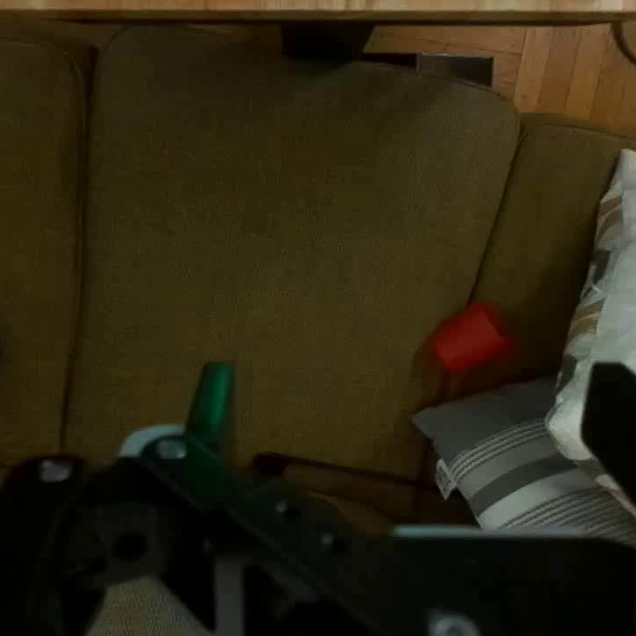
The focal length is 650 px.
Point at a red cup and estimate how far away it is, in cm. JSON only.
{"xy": [471, 338], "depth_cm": 83.2}
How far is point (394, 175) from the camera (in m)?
0.83
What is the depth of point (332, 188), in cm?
83.4
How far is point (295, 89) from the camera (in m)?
0.81
